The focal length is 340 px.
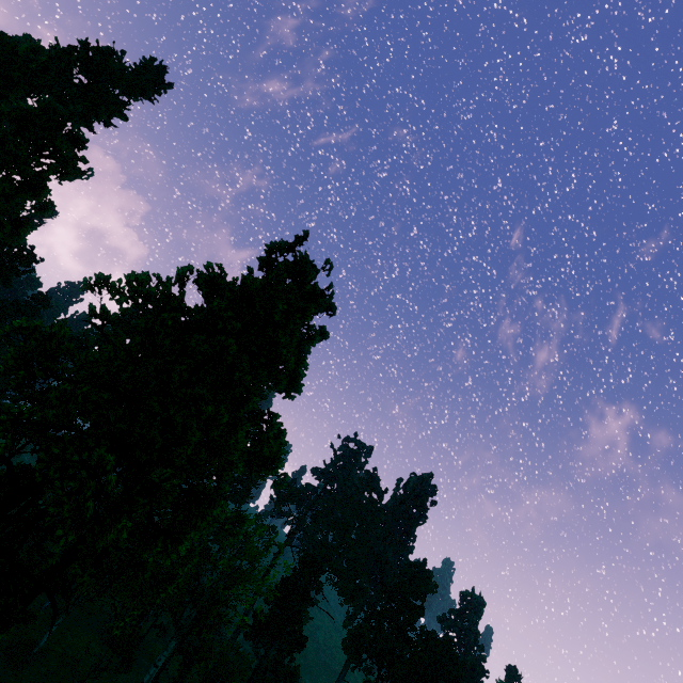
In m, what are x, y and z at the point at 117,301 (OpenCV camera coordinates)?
(-8.63, -1.54, 13.18)

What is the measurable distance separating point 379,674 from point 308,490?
33490mm

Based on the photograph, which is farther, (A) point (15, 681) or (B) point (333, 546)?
(B) point (333, 546)

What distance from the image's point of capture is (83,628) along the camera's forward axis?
47.3m

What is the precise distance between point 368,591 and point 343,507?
16.5 metres

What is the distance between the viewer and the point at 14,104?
52.0ft

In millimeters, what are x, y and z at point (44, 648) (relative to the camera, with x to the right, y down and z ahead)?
(-32800, 33860, 37688)

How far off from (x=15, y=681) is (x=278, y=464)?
38.4 meters

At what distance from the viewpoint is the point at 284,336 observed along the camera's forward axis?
15633 millimetres

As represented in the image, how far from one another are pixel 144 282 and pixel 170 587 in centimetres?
1363

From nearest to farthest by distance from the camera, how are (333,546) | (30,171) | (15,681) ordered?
(30,171) < (15,681) < (333,546)

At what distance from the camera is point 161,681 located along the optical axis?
2032 inches

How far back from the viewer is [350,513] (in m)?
72.1

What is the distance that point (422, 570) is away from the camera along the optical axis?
206ft

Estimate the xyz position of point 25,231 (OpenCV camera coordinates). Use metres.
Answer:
(-15.64, -5.46, 16.88)

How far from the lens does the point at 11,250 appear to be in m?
50.5

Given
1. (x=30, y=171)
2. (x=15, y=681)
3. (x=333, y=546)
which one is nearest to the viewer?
(x=30, y=171)

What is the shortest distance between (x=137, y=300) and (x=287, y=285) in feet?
26.0

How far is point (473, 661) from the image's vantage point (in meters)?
74.6

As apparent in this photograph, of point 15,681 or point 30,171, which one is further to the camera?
point 15,681

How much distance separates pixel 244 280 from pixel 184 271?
241 cm

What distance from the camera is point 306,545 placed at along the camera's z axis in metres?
75.8
